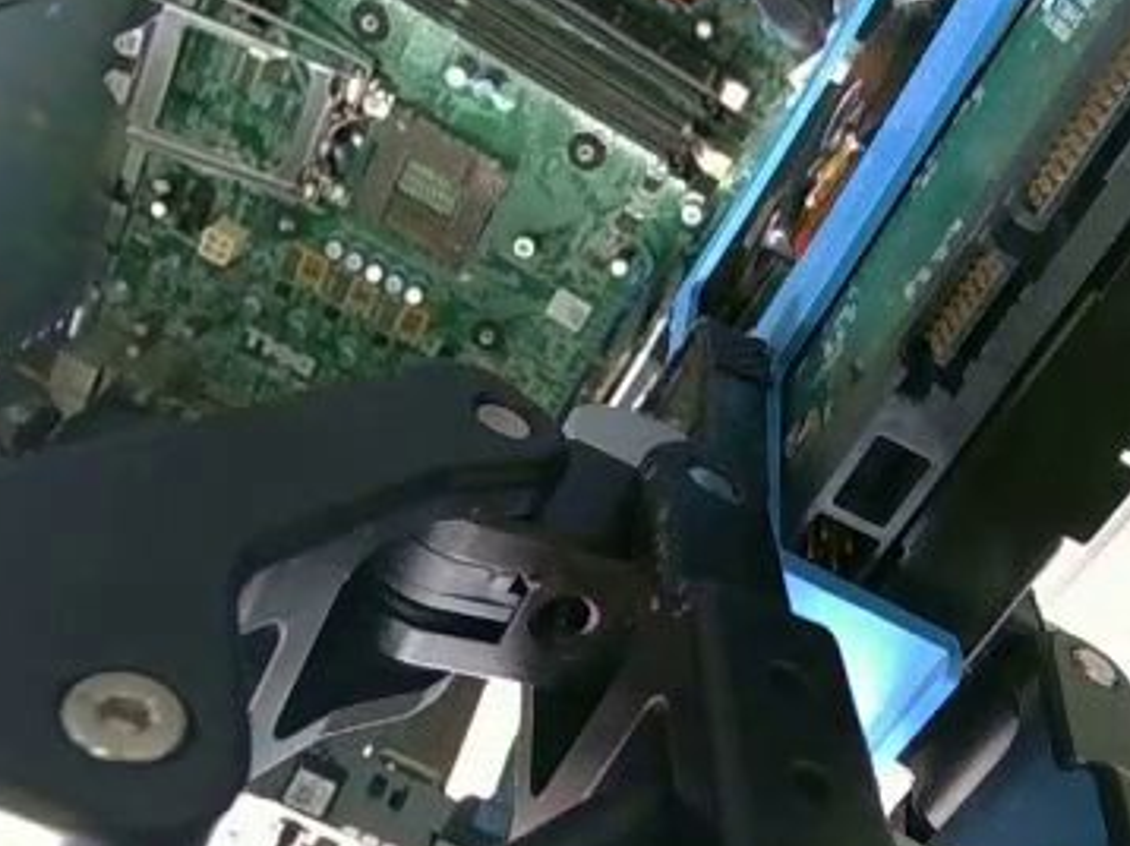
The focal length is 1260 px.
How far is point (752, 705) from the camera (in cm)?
8.5
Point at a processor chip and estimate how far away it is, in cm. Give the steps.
Location: (430, 187)
Endpoints: (373, 156), (487, 218)
Size in the image = √((487 − 373)² + (218 − 156)²) = 130 px
Physical size ≈ 4.0 cm
Distance = focal length × physical size ÷ size in the image = 1260 × 4.0 ÷ 130 = 38.8 cm
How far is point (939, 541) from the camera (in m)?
0.127
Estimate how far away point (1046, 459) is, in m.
0.122
